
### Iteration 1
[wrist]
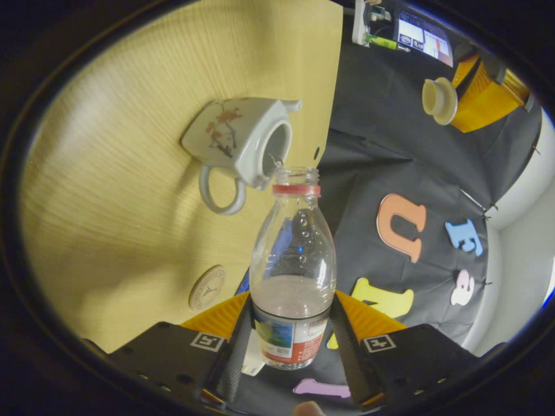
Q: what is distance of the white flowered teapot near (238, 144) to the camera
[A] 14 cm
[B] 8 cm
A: B
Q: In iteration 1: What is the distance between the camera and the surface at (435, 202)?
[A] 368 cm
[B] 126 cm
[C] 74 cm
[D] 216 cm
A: C

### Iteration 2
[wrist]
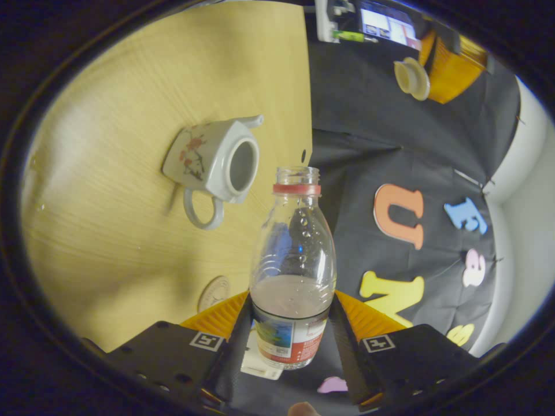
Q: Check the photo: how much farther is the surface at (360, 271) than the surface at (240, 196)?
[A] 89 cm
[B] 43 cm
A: B
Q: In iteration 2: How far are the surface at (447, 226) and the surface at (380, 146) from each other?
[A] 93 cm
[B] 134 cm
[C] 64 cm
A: C
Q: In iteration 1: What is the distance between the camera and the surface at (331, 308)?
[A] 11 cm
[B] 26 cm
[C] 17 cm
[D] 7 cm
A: A
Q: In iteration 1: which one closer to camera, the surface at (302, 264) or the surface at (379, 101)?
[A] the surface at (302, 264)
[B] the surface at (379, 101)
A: A
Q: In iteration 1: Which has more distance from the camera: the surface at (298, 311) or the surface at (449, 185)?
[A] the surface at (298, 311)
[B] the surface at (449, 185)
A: B
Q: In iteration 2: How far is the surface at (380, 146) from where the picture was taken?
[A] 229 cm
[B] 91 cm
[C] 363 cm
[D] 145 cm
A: B
